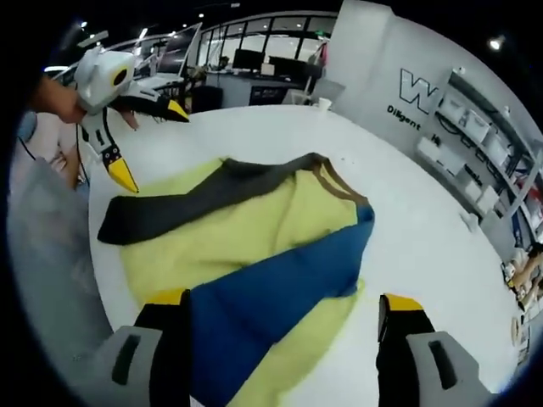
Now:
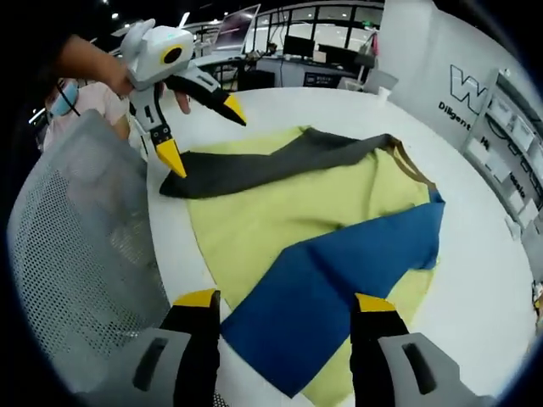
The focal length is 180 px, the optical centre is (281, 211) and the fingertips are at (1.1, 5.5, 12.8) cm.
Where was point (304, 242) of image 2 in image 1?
[207, 284]
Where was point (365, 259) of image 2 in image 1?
[267, 296]
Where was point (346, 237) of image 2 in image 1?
[249, 276]
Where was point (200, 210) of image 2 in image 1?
[128, 256]
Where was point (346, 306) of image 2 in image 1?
[252, 342]
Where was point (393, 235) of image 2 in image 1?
[300, 268]
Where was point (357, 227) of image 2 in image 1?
[262, 264]
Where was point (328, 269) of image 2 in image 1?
[231, 309]
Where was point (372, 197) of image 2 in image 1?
[283, 228]
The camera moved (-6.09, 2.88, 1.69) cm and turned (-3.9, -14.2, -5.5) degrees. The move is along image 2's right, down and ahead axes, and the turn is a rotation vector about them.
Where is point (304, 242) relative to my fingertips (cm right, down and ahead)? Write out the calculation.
Same point in image 1: (207, 284)
Lens distortion: too large to triangulate
Depth by eye ≈ 16.9 cm
Right of the camera = (x − centre x) × depth ÷ focal length = (304 − 281) × 16.9 ÷ 180 = 2.2 cm
Down from the camera = (y − centre y) × depth ÷ focal length = (242 − 211) × 16.9 ÷ 180 = 2.9 cm
From the fingertips = (right, down, depth) − fingertips = (2.2, 2.9, 16.9) − (1.1, 5.5, 12.8) = (1.1, -2.6, 4.1) cm
Between the fingers? no
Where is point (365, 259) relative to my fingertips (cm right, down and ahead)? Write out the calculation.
Same point in image 1: (267, 296)
Lens distortion: too large to triangulate
Depth by eye ≈ 15.8 cm
Right of the camera ≈ 8.1 cm
Down from the camera ≈ 4.6 cm
From the fingertips = (right, down, depth) − fingertips = (8.1, 4.6, 15.8) − (1.1, 5.5, 12.8) = (7.0, -0.9, 3.0) cm
Between the fingers? no
